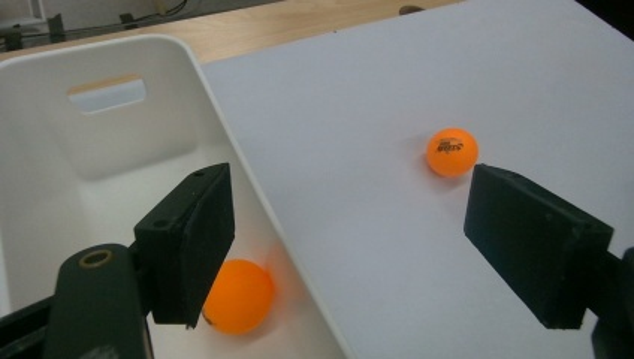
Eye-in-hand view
In the real world, how wide is the orange ball at (x=452, y=151), in cm?
Answer: Roughly 4.0 centimetres.
Tell me how far into the scene the white bin at (x=90, y=157) sits, measured from the camera. Report lengths in cm.
Answer: Roughly 21.9 centimetres.
How far away from the viewer does the orange ball at (x=452, y=151) sit, in cm?
Answer: Roughly 25.3 centimetres.
